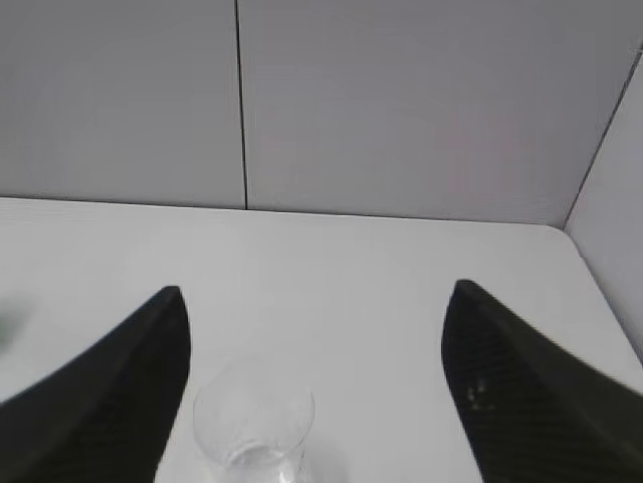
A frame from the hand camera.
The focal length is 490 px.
How far does the camera sit from the point at <39, 103>? Report lengths in mm.
Answer: roughly 526 mm
how about the point at <319, 162>, is it farther than 290 mm from the camera
(Y/N)
Answer: Y
How long would a straight line from the point at <348, 187> to the point at <289, 278> be? Report lengths in mm.
Answer: roughly 140 mm
The point at <372, 151> — depth? Report lengths in mm.
Answer: roughly 544 mm
is the point at <289, 278> further away than 300 mm from cam
(Y/N)
Answer: Y
What distance is the point at <348, 187> from the camera at? Report lengths in mm.
Answer: roughly 574 mm
Is the separation between the point at <110, 149> and the camera under 200 mm? (Y/N)
Answer: N
Depth estimate for the point at <106, 215>, please. Report lengths in mm.
Answer: roughly 563 mm
